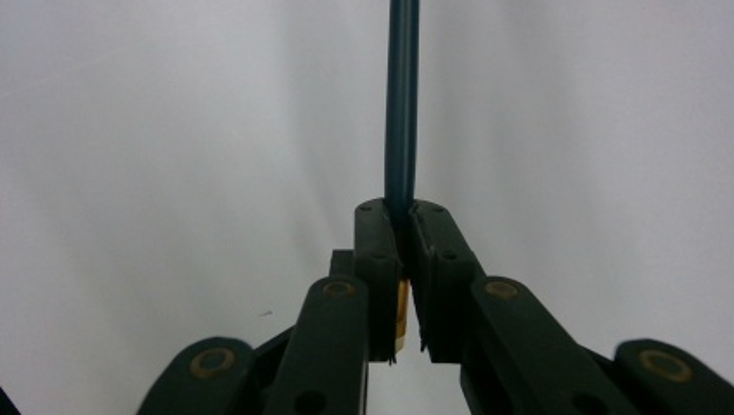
### Depth check: is the thin dark pencil at (402, 95) in front of point (677, 163) from the camera's point of view? Answer in JSON.
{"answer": true}

### Point (201, 322) is how far from the camera, in cm? No need to be exact. Answer in JSON.
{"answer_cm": 16}

### At what distance from the camera does point (463, 146) appear, in cm? No need to be exact. Answer in JSON.
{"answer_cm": 16}

